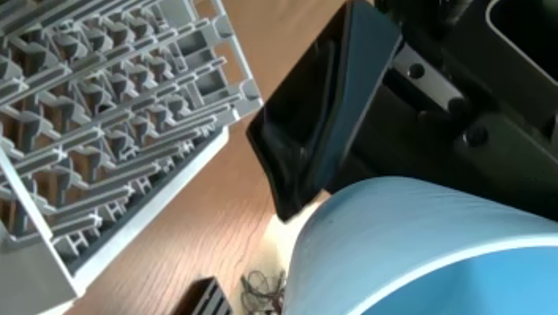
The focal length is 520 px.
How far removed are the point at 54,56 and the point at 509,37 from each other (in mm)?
434

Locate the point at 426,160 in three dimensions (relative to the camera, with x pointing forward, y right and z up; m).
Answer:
(0.196, 0.055, -0.002)

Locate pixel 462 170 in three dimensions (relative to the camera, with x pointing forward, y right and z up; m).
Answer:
(0.191, 0.067, -0.005)

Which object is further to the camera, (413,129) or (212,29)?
(212,29)

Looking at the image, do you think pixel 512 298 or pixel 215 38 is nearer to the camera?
pixel 512 298

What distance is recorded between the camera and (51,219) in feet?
1.453

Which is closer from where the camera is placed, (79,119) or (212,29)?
(79,119)

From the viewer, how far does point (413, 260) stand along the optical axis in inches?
3.02

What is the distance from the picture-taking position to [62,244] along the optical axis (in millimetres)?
442

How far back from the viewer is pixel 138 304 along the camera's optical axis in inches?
20.79

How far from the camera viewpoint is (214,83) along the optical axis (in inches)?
30.30

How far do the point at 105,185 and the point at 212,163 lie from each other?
308 millimetres

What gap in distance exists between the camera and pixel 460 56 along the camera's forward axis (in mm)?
188

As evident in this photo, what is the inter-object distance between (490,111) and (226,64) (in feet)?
2.076

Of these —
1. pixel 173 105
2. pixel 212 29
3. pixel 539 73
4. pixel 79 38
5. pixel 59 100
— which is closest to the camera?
pixel 539 73

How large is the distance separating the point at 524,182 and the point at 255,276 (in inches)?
26.07

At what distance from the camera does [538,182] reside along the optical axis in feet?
0.597

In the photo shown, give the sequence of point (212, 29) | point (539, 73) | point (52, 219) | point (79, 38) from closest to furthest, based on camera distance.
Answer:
point (539, 73), point (52, 219), point (79, 38), point (212, 29)

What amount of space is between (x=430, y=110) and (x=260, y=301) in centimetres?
63.9

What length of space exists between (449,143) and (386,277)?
12.8 centimetres

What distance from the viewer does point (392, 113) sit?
0.657 feet

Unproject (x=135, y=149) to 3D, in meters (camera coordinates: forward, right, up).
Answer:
(0.577, -0.162, 0.008)

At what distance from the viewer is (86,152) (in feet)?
1.636
